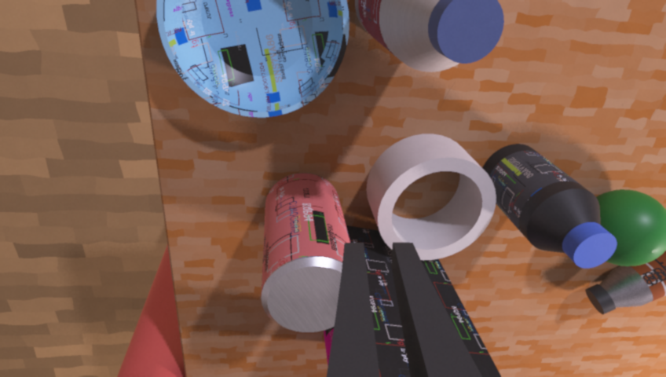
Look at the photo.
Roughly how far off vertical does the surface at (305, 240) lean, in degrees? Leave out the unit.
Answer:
0
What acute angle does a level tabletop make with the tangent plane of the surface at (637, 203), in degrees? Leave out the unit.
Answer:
75
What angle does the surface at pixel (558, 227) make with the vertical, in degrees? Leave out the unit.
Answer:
33
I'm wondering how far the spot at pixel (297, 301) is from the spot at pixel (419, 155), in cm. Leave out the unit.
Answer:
14
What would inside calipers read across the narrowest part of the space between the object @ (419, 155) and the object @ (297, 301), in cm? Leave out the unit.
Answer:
3
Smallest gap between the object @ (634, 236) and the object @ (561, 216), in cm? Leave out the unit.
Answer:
5
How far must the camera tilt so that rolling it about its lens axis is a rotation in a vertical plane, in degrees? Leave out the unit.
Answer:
60
